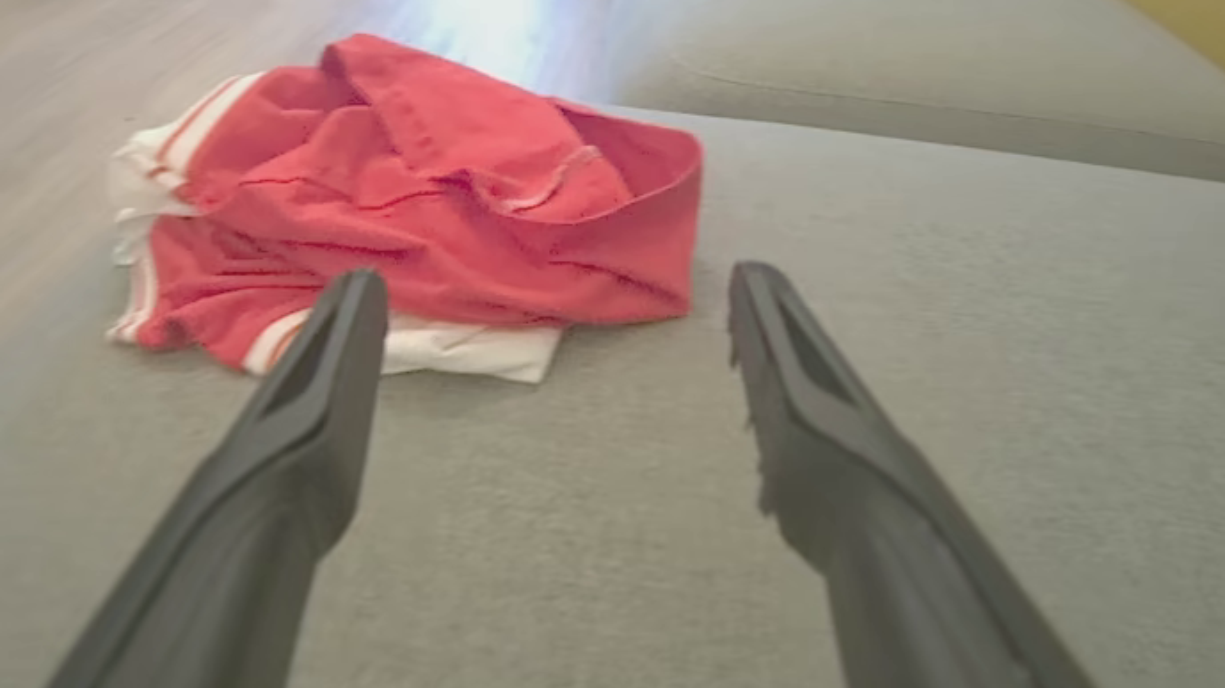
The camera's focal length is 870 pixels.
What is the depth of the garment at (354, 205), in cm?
35.0
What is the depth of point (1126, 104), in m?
0.696
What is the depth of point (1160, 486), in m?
0.278
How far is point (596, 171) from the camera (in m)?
0.350
